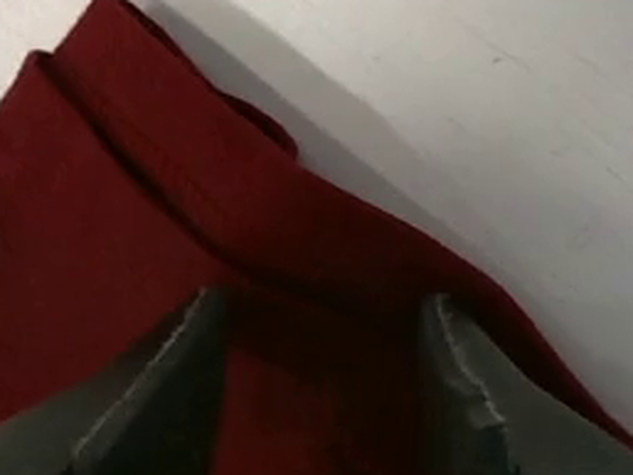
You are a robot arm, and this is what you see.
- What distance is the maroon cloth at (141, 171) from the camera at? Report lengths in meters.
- It's 0.17 m away.
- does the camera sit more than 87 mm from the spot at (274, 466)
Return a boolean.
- True
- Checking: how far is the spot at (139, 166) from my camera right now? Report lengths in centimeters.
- Maybe 17 cm.
